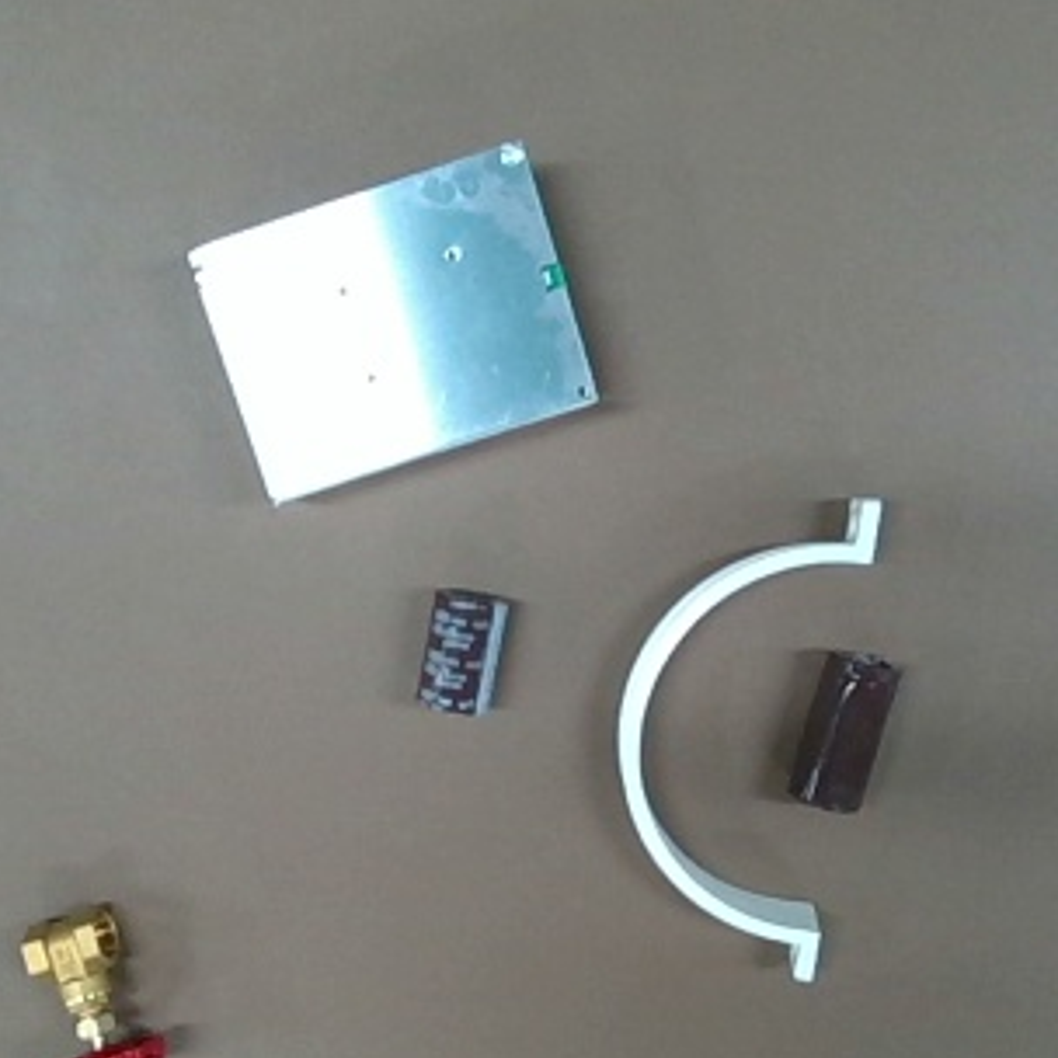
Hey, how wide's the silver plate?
Around 12.9 cm

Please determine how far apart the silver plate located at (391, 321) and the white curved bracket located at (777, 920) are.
Around 28.5 cm

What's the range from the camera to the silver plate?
Around 50.0 cm

